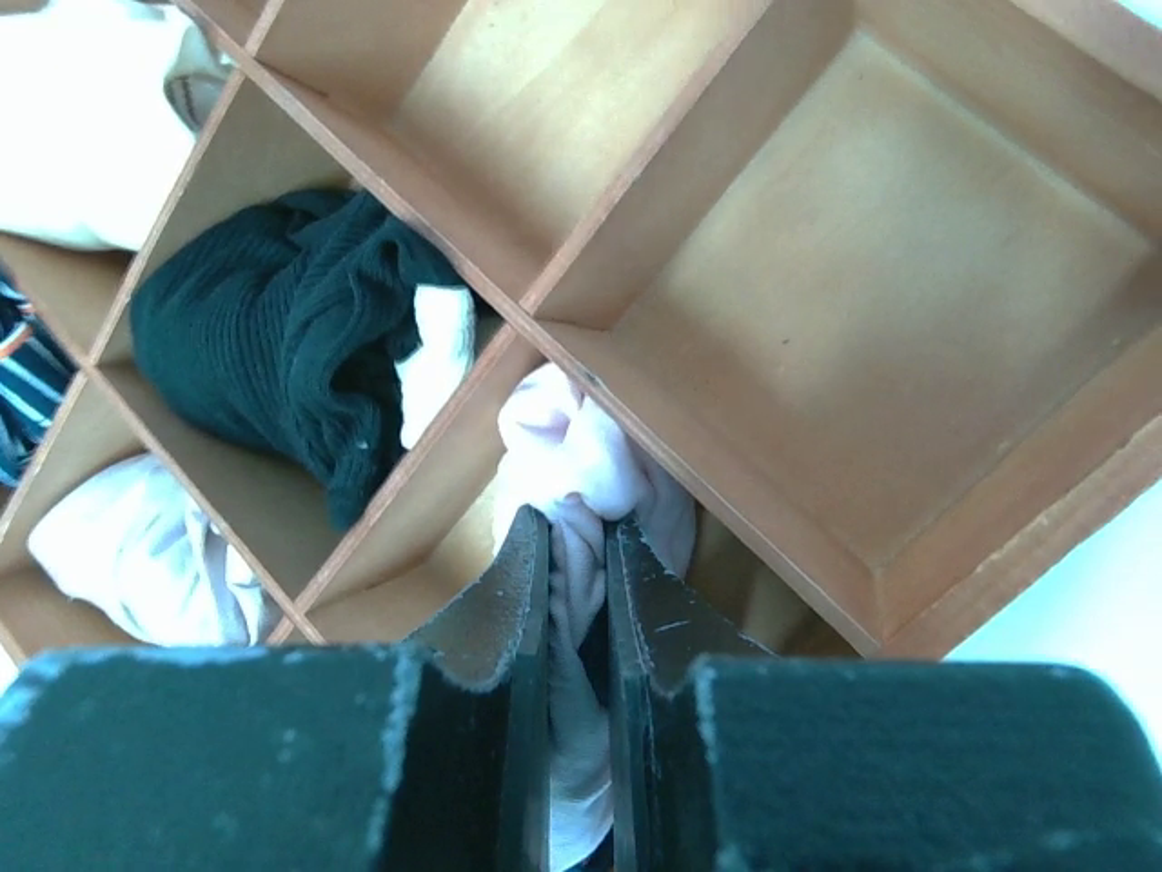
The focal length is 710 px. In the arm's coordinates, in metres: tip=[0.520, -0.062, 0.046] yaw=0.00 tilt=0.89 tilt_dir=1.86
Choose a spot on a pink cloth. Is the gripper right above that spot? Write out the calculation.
Pink cloth: pixel (571, 464)
Where the gripper would land: (617, 506)
Error right in the picture ≈ 0.004 m
Error up in the picture ≈ 0.013 m
Picture right, in the arm's axes = (cos(yaw), sin(yaw)) = (cos(0.00), sin(0.00)) = (1.000, 0.000)
Picture up, in the arm's axes = (-sin(yaw), cos(yaw)) = (0.000, 1.000)
Move = error right × picture right + error up × picture up = 0.004 × (1.000, 0.000) + 0.013 × (0.000, 1.000) = (0.004, 0.013) m
Goal = tip + move = (0.520, -0.062) + (0.004, 0.013) = (0.524, -0.049) m
Length of the move = √(0.004² + 0.013²) = 0.014 m
Lined up (within 0.02 m)? 0.014 < 0.02, so yes
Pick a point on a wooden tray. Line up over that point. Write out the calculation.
Wooden tray: pixel (832, 240)
Where the gripper would land: (617, 506)
Error right in the picture ≈ 0.049 m
Error up in the picture ≈ 0.058 m
Picture right, in the arm's axes = (cos(yaw), sin(yaw)) = (cos(0.00), sin(0.00)) = (1.000, 0.000)
Picture up, in the arm's axes = (-sin(yaw), cos(yaw)) = (0.000, 1.000)
Move = error right × picture right + error up × picture up = 0.049 × (1.000, 0.000) + 0.058 × (0.000, 1.000) = (0.049, 0.058) m
Goal = tip + move = (0.520, -0.062) + (0.049, 0.058) = (0.569, -0.004) m
Length of the move = √(0.049² + 0.058²) = 0.076 m
Lined up already (within 0.02 m)? 0.076 ≥ 0.02, so no
